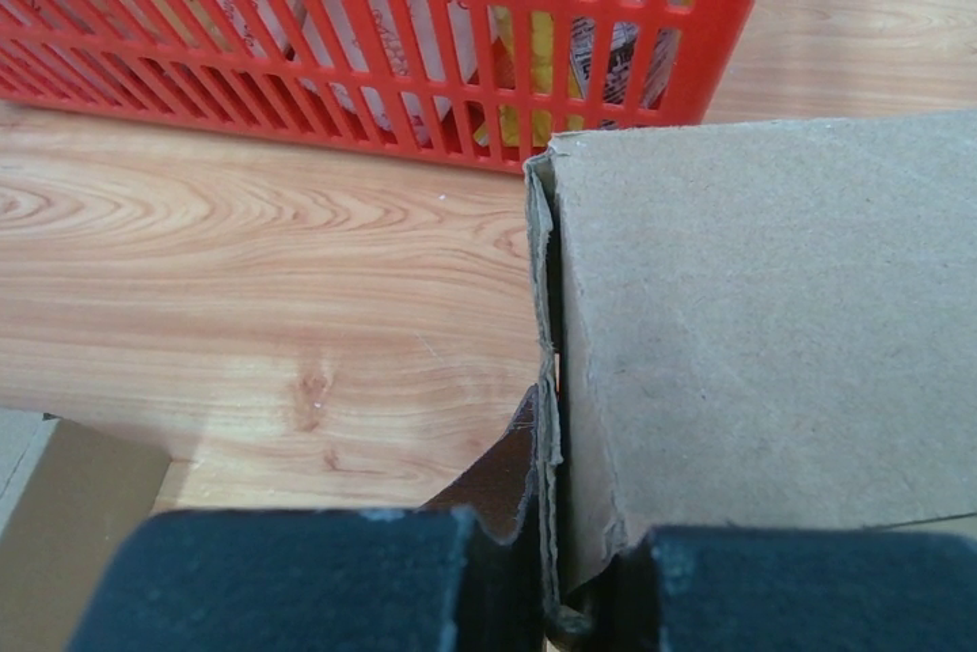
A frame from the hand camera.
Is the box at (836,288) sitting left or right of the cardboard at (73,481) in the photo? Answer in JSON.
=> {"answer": "right"}
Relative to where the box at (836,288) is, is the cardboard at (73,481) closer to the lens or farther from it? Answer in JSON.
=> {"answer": "farther"}
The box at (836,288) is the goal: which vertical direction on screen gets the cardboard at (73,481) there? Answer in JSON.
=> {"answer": "up"}
